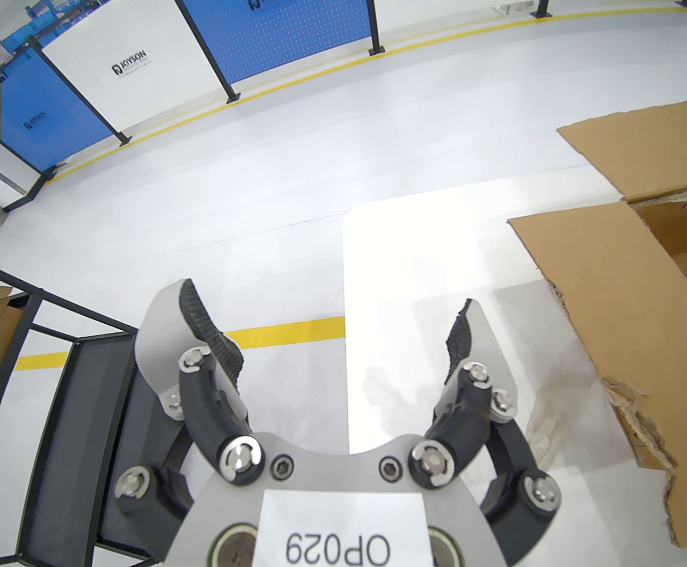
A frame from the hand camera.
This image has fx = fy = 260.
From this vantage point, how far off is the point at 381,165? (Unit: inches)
57.9
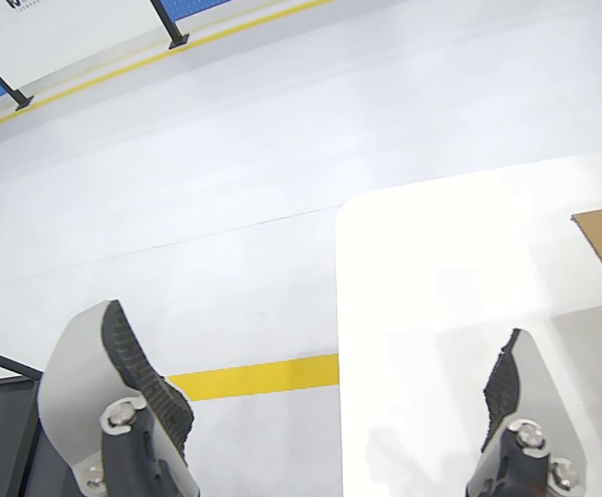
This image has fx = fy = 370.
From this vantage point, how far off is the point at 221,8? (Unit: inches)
103.6
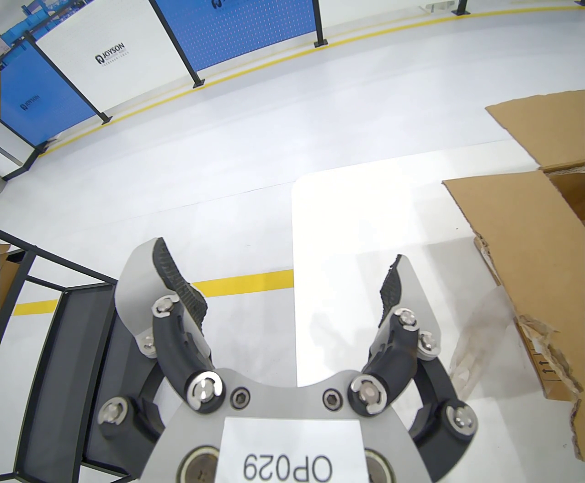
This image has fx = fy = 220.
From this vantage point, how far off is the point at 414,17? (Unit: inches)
78.6
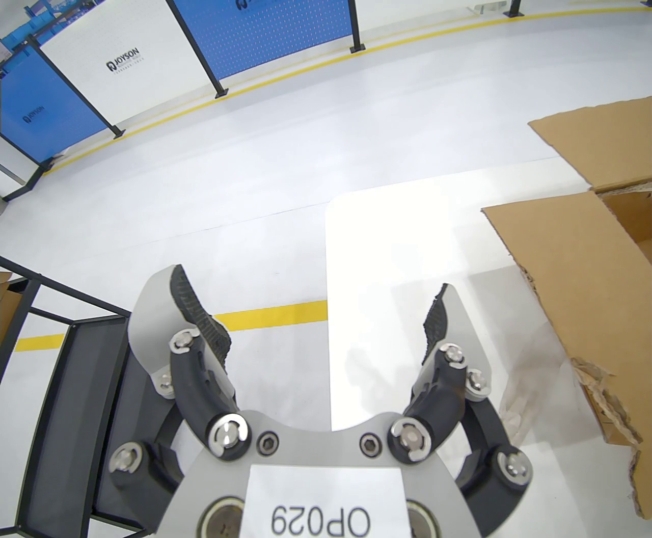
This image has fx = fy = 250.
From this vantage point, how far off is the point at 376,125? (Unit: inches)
62.0
